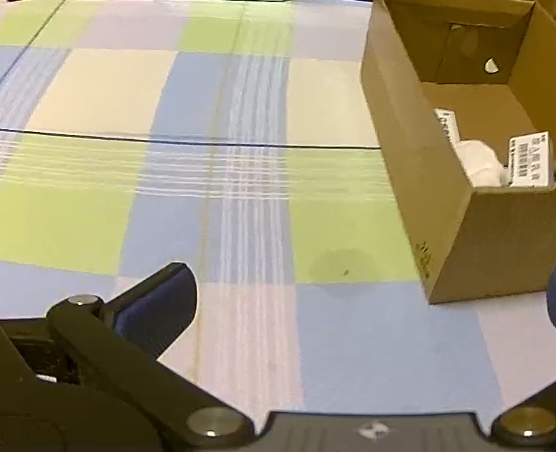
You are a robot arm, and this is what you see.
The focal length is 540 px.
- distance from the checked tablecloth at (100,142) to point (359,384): 35 centimeters.
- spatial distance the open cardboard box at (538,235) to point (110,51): 55 centimeters.
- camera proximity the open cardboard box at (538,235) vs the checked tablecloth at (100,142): The open cardboard box.
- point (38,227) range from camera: 46 centimeters.
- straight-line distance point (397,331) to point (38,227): 32 centimeters.
